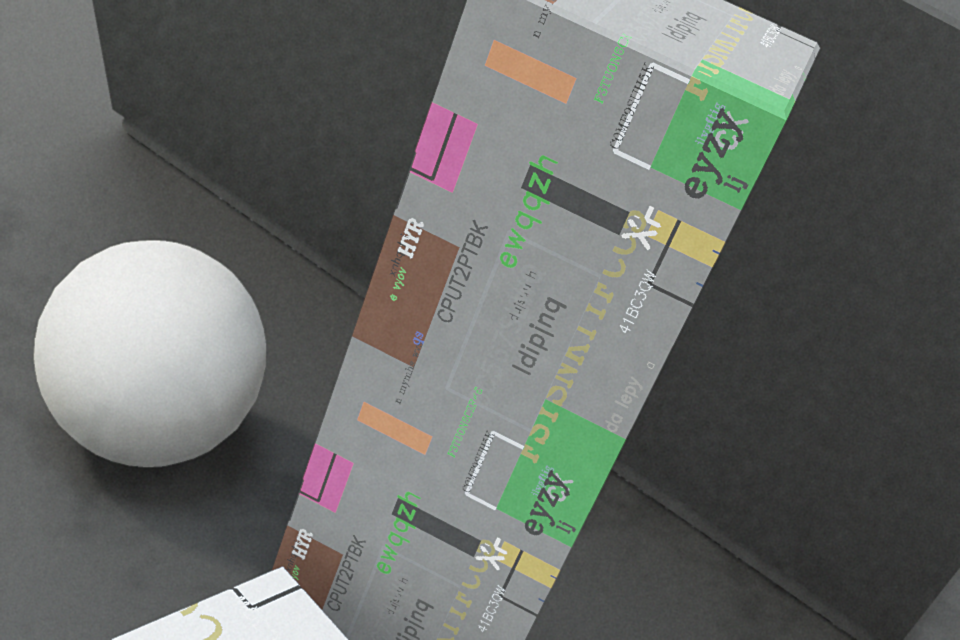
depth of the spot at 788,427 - 35 centimetres
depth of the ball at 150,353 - 32 centimetres
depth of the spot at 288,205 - 44 centimetres
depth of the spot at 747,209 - 31 centimetres
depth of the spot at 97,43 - 53 centimetres
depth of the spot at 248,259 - 45 centimetres
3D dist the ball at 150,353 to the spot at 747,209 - 14 centimetres
